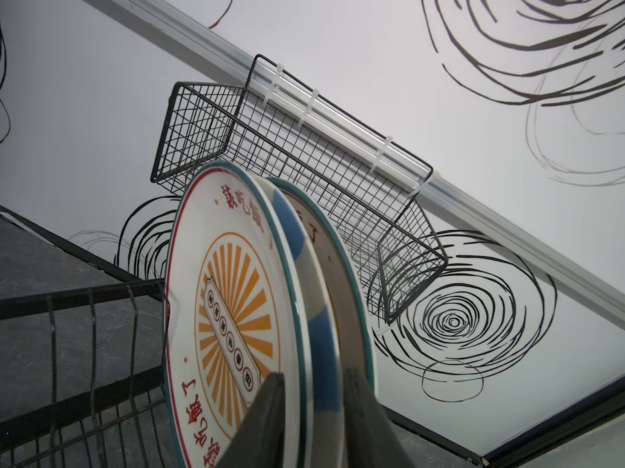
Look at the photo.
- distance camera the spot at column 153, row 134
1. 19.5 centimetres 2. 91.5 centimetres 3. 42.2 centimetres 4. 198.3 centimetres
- 3.
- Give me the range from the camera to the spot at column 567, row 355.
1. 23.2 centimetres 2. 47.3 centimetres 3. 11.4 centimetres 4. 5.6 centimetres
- 2.
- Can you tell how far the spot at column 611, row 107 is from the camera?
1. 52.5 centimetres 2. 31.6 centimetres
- 2.
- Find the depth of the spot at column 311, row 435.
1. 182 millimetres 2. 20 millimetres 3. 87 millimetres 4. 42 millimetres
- 3.
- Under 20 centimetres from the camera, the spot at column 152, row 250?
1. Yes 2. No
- 2.
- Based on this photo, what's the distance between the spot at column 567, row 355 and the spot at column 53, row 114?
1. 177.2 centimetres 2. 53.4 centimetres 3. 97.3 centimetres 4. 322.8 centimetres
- 3.
